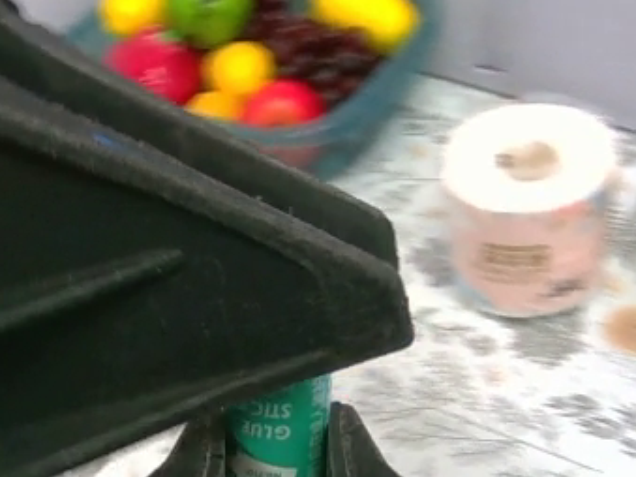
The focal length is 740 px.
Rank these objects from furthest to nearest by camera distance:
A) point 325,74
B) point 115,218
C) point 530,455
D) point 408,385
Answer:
point 325,74
point 408,385
point 530,455
point 115,218

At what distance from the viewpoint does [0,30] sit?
9.8cm

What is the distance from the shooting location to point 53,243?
10.0cm

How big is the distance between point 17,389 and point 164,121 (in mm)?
44

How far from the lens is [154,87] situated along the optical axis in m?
0.695

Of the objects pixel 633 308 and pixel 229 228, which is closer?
pixel 229 228

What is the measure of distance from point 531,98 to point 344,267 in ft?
2.108

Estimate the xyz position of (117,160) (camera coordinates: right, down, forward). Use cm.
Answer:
(-2.6, -1.0, 9.7)

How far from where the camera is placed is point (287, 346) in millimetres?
109

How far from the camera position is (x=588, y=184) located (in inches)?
18.00

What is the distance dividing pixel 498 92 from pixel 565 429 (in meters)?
0.361

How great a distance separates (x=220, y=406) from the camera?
0.107 metres

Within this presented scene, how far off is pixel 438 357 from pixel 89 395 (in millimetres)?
436

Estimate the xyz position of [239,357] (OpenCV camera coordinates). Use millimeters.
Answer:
(-12, 18, 108)

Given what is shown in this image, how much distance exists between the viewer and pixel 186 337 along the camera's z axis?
107 millimetres

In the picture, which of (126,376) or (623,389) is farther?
(623,389)

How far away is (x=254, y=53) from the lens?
70.8cm

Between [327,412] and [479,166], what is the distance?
38.3 cm

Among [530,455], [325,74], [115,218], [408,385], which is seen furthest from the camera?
[325,74]

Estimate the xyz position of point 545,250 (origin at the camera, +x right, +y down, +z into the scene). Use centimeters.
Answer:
(14.3, 0.9, 47.4)

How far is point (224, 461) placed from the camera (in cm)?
10.9

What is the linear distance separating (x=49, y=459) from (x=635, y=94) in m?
0.641

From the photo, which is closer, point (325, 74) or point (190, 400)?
point (190, 400)
